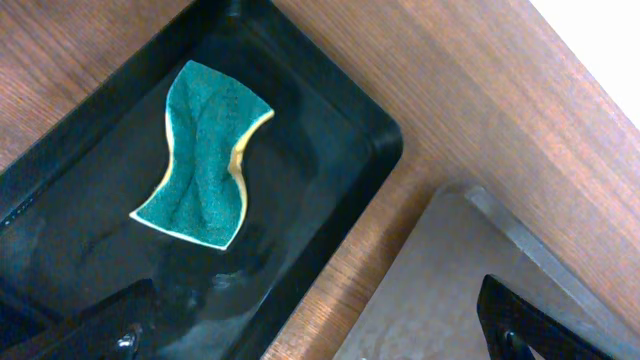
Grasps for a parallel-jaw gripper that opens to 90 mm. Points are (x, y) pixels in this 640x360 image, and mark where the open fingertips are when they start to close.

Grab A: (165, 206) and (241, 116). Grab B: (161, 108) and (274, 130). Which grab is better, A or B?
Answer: B

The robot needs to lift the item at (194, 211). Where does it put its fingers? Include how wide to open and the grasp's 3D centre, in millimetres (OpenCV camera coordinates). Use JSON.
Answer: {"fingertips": [[148, 141], [257, 175]], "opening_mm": 81, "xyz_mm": [-86, -16, 243]}

